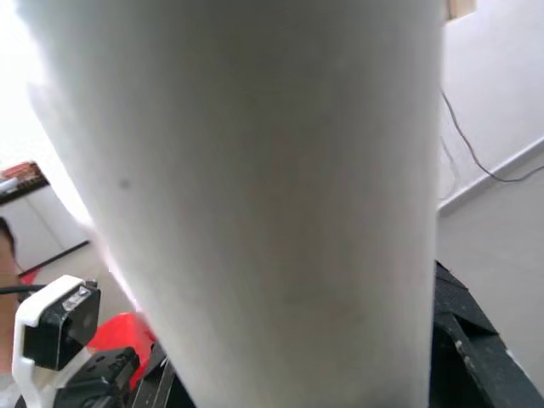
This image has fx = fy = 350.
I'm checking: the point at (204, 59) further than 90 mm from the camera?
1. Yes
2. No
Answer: 2
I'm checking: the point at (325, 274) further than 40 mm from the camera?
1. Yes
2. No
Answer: 1
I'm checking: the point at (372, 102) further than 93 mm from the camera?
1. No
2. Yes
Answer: 1
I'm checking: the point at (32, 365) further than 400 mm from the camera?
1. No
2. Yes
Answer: 1
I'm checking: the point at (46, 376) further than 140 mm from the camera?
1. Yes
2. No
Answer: 1
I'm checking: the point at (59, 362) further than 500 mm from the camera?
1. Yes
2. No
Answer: 2
